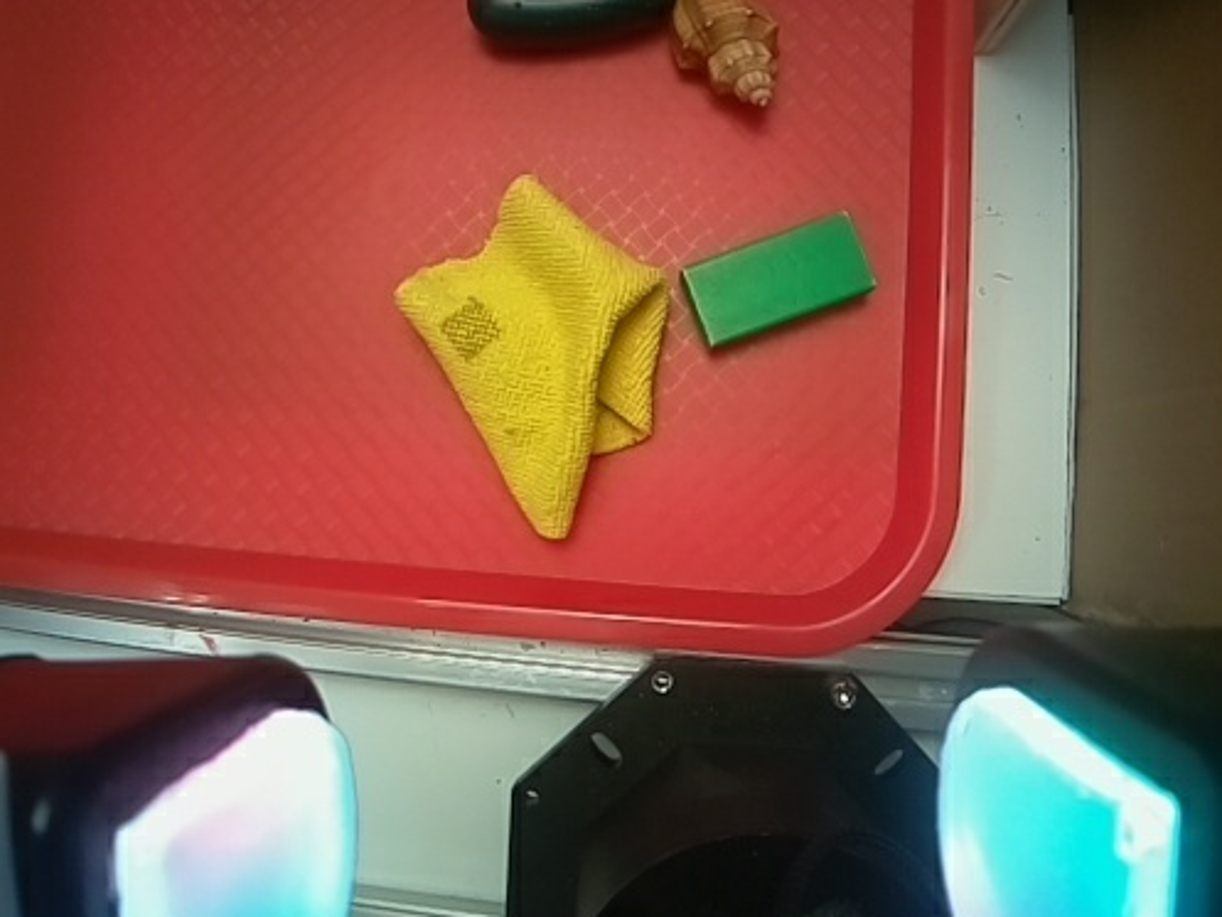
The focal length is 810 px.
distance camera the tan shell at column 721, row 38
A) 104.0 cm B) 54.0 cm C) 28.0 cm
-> C
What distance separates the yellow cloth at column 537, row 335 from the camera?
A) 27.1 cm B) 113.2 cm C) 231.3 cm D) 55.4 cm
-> A
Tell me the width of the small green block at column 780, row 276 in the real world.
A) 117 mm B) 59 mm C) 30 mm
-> C
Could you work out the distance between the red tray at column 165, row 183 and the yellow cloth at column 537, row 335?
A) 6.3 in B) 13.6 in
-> A
